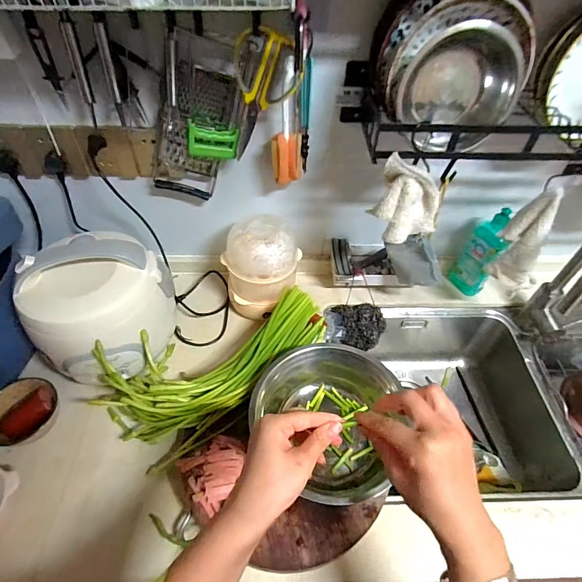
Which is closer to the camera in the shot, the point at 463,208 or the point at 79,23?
the point at 79,23

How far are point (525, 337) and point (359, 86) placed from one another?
630 mm

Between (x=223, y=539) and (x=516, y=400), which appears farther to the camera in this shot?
(x=516, y=400)

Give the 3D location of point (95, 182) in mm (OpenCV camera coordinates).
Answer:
(-367, -203, 691)

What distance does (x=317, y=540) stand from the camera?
0.496 m

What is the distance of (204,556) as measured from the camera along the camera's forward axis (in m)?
0.312

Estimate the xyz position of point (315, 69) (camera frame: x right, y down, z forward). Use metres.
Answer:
(0.036, -0.326, 0.542)

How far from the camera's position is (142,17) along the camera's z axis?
0.505 metres

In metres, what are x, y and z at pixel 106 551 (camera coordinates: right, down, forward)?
(-0.268, 0.379, 0.535)

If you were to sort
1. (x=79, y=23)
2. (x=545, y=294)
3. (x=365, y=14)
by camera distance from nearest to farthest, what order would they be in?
(x=79, y=23)
(x=365, y=14)
(x=545, y=294)

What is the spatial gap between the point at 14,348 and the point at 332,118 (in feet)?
2.203

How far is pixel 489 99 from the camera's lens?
489 millimetres

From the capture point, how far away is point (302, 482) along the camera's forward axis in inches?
13.12

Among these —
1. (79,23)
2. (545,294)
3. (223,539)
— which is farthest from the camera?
(545,294)

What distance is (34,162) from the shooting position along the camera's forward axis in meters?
0.658

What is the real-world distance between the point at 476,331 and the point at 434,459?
0.657 metres

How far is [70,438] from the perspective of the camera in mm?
624

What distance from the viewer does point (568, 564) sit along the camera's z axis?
525 mm

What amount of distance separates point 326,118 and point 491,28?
9.79 inches

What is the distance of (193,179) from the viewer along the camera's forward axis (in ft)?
2.296

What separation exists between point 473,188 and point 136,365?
2.393 feet

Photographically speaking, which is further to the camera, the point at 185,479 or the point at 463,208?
the point at 463,208

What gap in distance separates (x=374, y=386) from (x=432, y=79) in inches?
18.15
